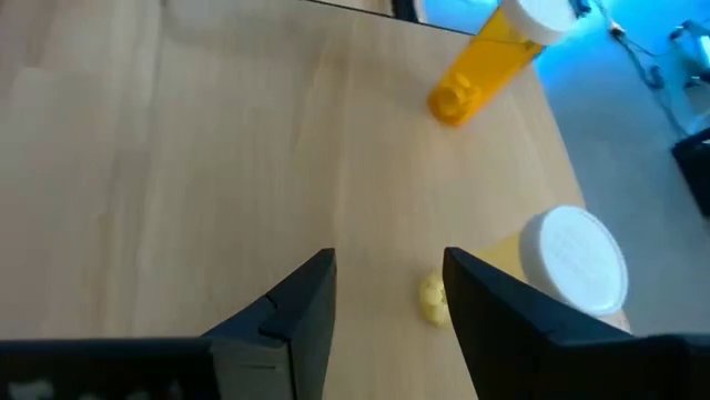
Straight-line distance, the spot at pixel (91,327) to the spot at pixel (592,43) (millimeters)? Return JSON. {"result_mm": 2875}
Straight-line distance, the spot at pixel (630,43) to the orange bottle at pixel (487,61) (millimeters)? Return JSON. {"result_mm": 3121}
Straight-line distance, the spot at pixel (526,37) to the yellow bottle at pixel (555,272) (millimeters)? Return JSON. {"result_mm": 87}
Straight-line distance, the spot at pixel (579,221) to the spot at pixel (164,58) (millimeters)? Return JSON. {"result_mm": 148}
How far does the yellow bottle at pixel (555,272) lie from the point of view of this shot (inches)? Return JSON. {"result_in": 3.1}
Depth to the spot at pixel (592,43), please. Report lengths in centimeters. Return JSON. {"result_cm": 230.1}
